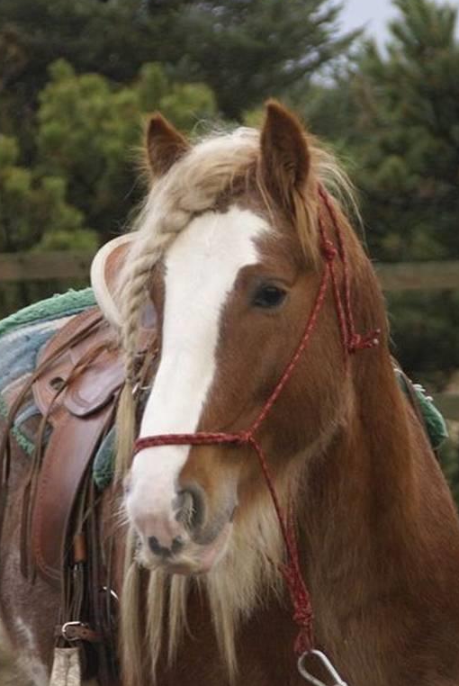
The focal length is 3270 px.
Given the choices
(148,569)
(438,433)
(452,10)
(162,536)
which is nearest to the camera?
(162,536)

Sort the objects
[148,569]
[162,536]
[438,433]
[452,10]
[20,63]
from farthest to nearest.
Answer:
[20,63]
[452,10]
[438,433]
[148,569]
[162,536]

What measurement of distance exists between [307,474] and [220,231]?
0.57 meters

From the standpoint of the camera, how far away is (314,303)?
574 cm

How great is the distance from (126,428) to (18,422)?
66.5 inches

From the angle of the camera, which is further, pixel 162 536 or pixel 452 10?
pixel 452 10

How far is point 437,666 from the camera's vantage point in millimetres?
6308

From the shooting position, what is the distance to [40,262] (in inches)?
549

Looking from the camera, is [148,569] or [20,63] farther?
[20,63]

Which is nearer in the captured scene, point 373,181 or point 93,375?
point 93,375

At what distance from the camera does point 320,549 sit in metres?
6.11

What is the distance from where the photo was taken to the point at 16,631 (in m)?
7.82

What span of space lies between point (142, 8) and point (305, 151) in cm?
1339

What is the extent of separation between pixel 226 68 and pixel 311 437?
13.5 meters

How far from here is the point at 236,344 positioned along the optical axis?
214 inches

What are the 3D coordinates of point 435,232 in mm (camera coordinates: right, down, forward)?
(982, -526, 15605)

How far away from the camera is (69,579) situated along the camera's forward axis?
691 cm

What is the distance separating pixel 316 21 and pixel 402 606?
44.0 feet

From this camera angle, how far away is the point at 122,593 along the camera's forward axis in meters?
6.35

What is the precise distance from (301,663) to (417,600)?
1.19ft

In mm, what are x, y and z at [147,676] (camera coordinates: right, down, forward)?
(-156, 633, 6209)

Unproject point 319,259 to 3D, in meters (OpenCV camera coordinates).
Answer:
(0.16, -0.15, 5.82)

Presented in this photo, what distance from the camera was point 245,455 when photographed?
5470 millimetres
